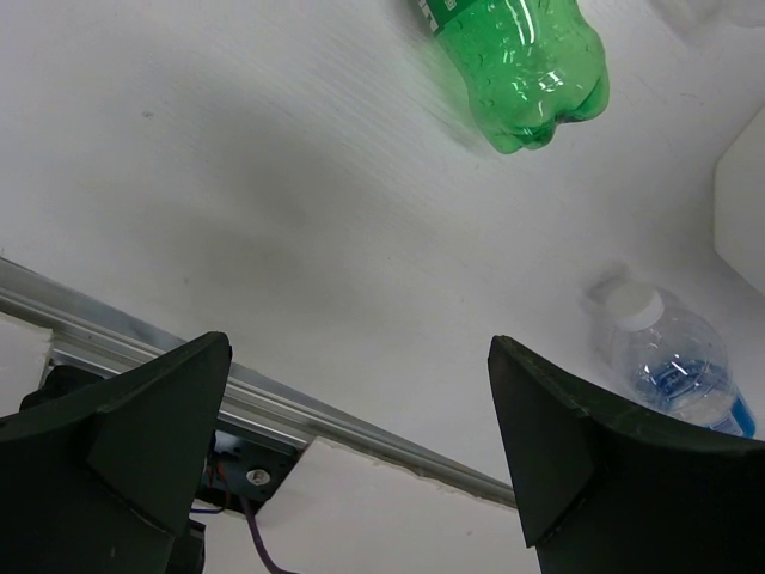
claw tip to the bottle @ x=530, y=59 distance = 14.4 centimeters
